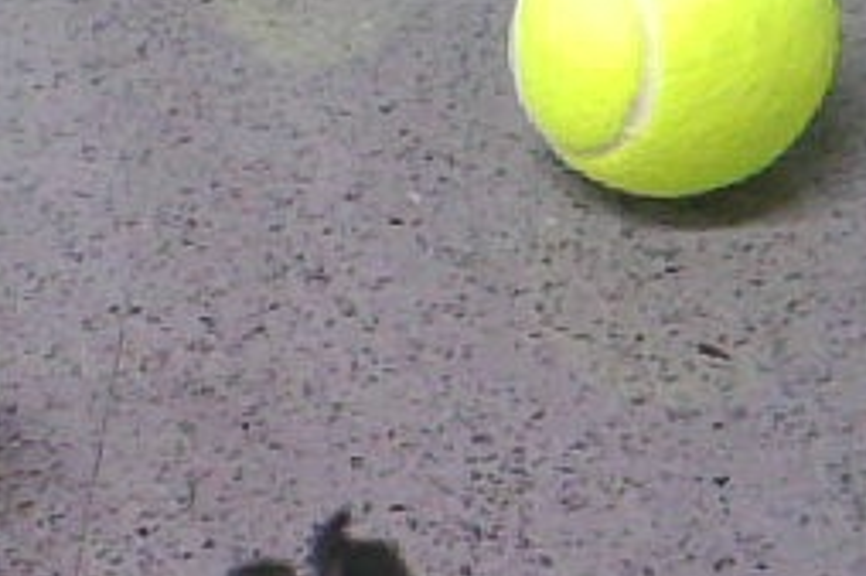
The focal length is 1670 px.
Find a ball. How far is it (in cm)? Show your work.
Location: (680, 22)
Edges: (509, 39), (837, 39)
Apparent size = 837 - 509 = 328 px
True size ≈ 6.7 cm
Depth = focal length × true size / apparent size = 1670 × 6.7 / 328 = 34.1 cm
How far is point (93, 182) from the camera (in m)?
0.41
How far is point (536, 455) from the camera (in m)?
0.32
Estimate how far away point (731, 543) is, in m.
0.30
